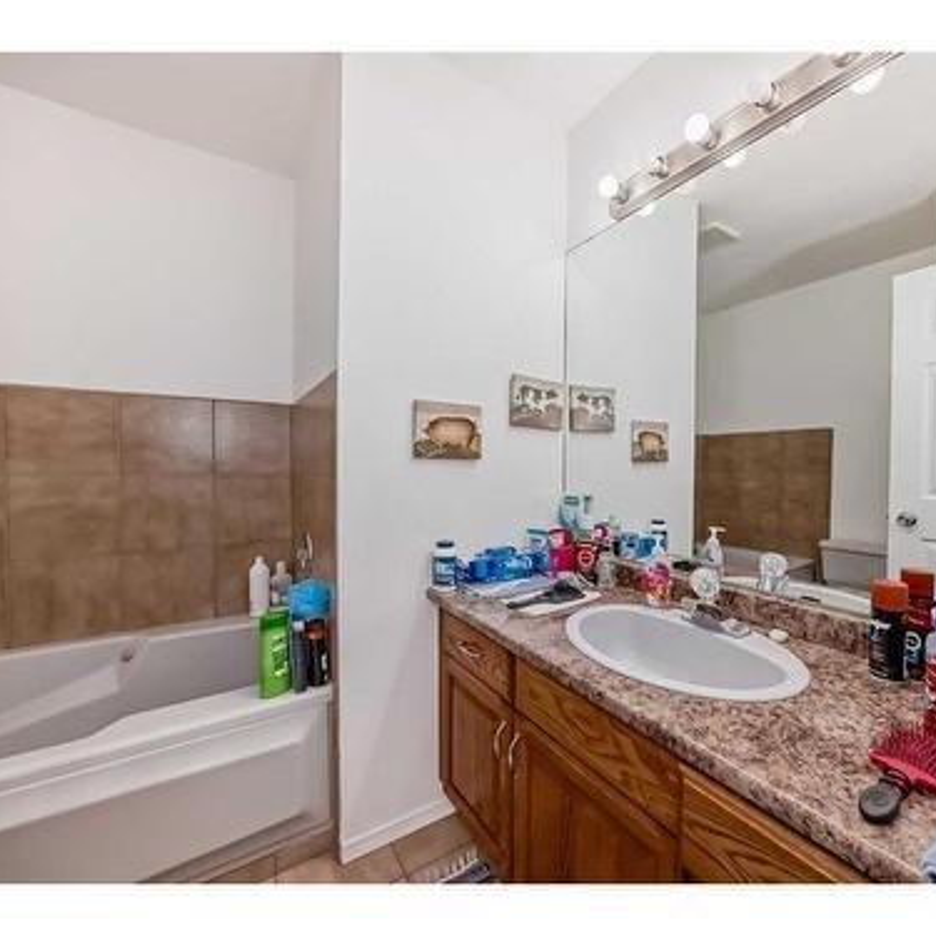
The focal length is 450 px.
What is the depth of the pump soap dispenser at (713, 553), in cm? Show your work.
Opposite edges: (720, 527), (720, 580)
True size ≈ 15.1 cm
Size in pixels = 580 - 527 = 53 px
Depth = focal length · true size / size in pixels = 450 · 15.1 / 53 = 128.2 cm
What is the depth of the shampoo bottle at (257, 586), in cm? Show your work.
Opposite edges: (258, 555), (258, 618)
True size ≈ 25.9 cm
Size in pixels = 618 - 555 = 63 px
Depth = focal length · true size / size in pixels = 450 · 25.9 / 63 = 185.0 cm
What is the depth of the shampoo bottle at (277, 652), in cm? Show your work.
Opposite edges: (274, 607), (274, 697)
True size ≈ 26.6 cm
Size in pixels = 697 - 607 = 90 px
Depth = focal length · true size / size in pixels = 450 · 26.6 / 90 = 133.0 cm
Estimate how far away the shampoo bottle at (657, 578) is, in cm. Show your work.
Opposite edges: (657, 543), (650, 605)
True size ≈ 17.8 cm
Size in pixels = √((657 - 650)² + (605 - 543)²) = 62 px
Depth = focal length · true size / size in pixels = 450 · 17.8 / 62 = 129.2 cm
